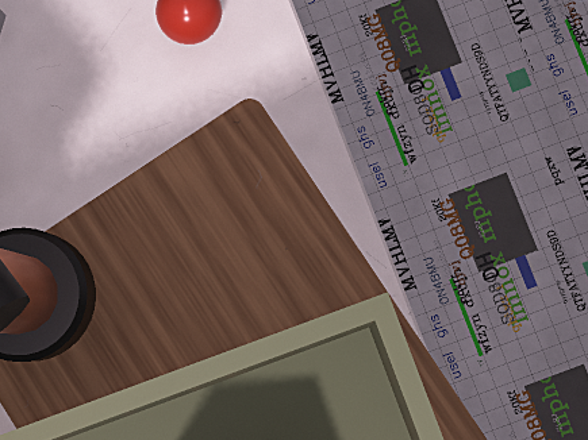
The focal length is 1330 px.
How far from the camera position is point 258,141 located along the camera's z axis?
81.4 centimetres

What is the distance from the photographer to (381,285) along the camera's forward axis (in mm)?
802

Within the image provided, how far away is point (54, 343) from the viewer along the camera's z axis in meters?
0.773

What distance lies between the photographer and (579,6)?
5.518 feet

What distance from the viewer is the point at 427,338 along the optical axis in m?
1.651

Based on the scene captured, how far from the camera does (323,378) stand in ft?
2.609

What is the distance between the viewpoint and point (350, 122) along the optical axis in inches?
66.17

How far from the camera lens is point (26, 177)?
819 millimetres
